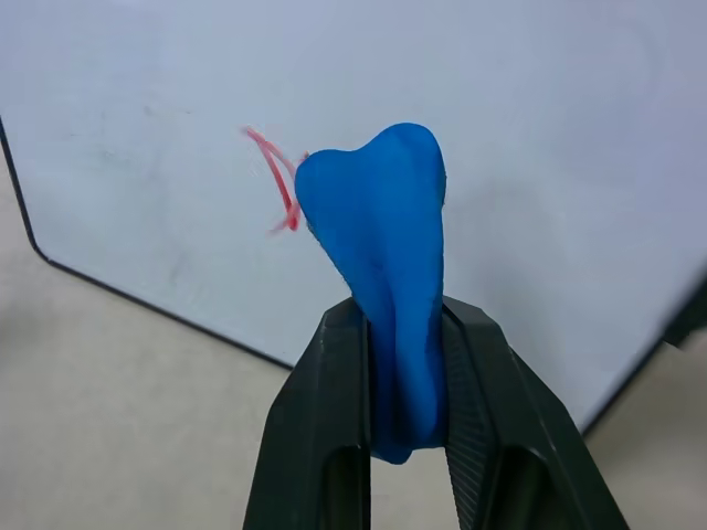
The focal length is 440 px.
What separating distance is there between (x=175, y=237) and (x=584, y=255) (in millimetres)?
163

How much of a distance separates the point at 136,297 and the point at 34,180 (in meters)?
0.073

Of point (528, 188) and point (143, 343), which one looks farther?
point (143, 343)

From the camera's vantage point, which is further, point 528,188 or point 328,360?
point 528,188

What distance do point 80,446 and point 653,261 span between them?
23.0 cm

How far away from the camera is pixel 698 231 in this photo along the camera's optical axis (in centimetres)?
12.4

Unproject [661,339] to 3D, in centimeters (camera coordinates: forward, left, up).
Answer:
(14.7, -10.7, -2.6)

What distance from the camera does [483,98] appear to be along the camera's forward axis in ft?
0.406

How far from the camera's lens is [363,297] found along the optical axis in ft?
0.273

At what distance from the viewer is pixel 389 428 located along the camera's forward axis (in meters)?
0.078

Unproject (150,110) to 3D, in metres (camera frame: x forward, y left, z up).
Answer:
(0.166, 0.076, 0.059)

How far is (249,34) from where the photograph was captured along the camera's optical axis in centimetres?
13.8

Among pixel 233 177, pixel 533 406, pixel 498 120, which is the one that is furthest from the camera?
pixel 233 177

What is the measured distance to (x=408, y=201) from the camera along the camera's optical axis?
0.089 meters

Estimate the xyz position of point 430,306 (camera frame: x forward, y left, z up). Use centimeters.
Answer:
(8.1, -1.5, -0.8)

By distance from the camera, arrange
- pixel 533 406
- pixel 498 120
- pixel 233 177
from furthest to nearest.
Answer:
pixel 233 177, pixel 498 120, pixel 533 406

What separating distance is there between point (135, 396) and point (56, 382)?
0.125 feet

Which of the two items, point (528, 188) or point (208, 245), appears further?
point (208, 245)

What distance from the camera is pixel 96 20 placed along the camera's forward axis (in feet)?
0.508

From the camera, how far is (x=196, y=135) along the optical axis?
0.165 metres

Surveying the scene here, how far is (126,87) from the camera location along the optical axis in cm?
16.5

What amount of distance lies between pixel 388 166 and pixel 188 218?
0.121m
